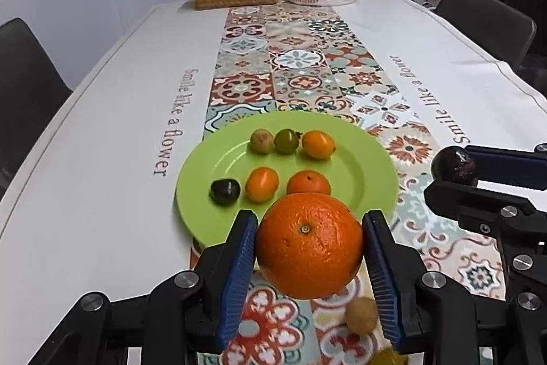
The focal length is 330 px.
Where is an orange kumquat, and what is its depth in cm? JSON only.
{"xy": [319, 144], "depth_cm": 34.9}
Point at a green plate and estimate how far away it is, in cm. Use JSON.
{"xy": [212, 168], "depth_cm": 33.7}
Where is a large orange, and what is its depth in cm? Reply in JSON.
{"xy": [309, 245], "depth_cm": 9.9}
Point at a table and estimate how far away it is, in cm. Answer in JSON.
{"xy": [100, 114], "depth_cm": 44.7}
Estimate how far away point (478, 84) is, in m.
0.527
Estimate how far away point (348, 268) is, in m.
0.102
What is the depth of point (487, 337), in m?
0.061
